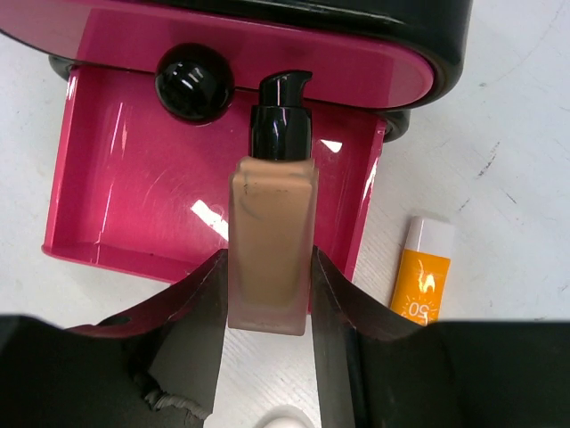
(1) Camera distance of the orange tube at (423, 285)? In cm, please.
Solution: 26.0 centimetres
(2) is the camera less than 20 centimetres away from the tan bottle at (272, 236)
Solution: yes
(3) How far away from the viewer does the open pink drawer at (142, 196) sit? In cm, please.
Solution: 21.9 centimetres
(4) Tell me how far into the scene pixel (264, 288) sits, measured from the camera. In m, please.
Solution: 0.144 metres
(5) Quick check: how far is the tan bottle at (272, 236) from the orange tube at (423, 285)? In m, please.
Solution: 0.170 metres
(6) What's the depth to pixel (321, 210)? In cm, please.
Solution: 20.4 centimetres
